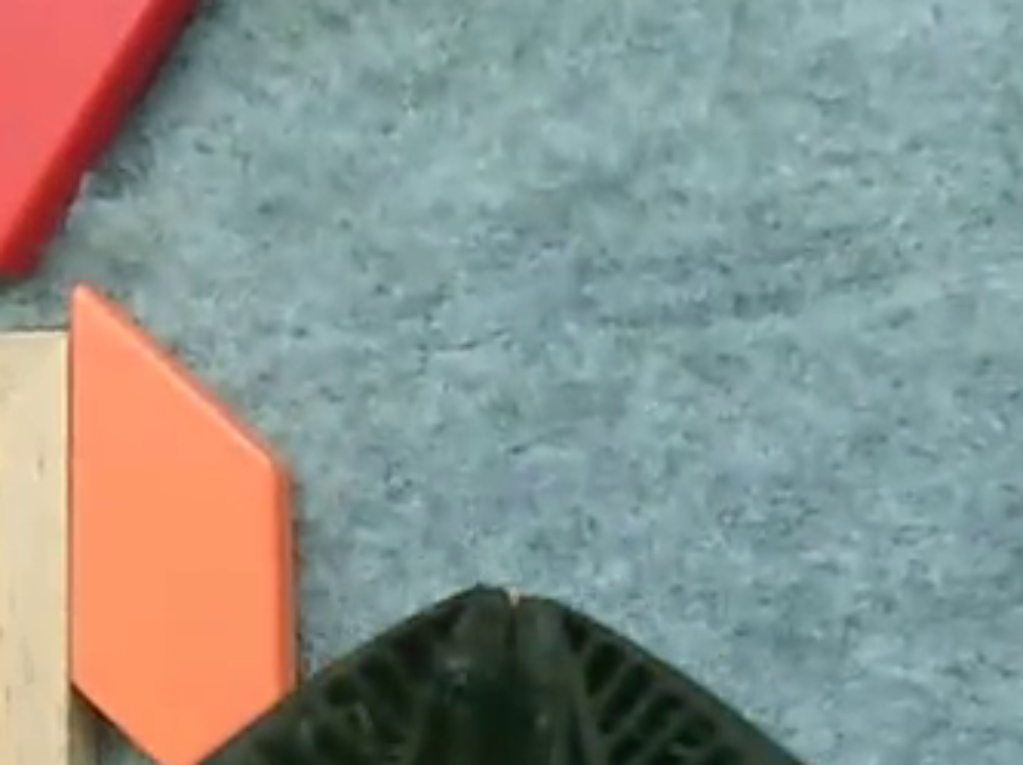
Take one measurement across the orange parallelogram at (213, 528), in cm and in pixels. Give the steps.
True span: about 2.8 cm
Opposite edges: (69, 528), (293, 528)
Span in pixels = 293 - 69 = 224 px
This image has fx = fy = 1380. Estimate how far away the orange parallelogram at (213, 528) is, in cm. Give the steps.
Depth = focal length * true span / span in pixels = 1380 * 2.8 / 224 = 17.2 cm
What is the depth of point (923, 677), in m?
0.169
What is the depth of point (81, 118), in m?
0.178
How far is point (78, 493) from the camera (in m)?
0.175
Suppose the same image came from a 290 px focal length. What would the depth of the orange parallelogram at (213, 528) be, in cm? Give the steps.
Depth = focal length * true span / span in pixels = 290 * 2.8 / 224 = 3.6 cm
